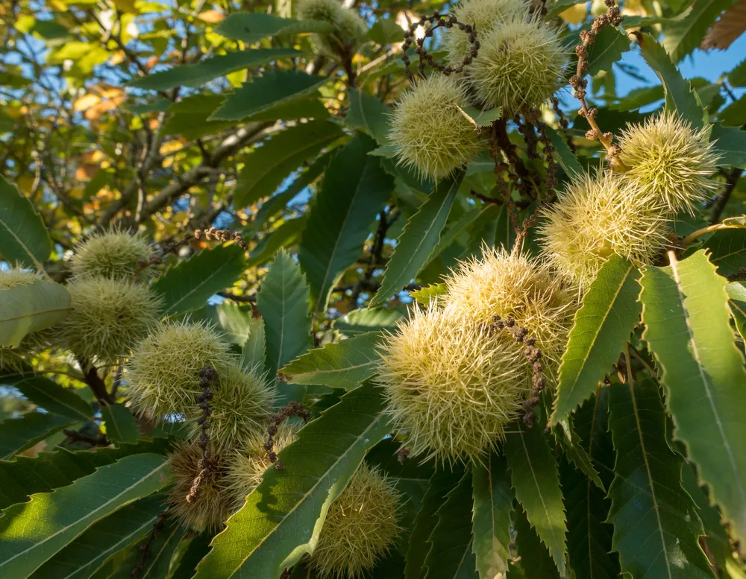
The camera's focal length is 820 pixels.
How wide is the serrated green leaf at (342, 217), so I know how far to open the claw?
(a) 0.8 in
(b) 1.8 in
(b) 1.8 in
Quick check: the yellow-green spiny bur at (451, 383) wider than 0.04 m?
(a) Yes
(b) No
(a) Yes
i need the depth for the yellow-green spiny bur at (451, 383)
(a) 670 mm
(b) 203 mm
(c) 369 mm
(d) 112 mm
(c) 369 mm
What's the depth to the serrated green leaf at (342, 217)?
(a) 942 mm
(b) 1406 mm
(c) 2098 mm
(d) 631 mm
(d) 631 mm
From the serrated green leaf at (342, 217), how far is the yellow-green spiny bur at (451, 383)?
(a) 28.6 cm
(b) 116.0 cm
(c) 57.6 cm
(a) 28.6 cm
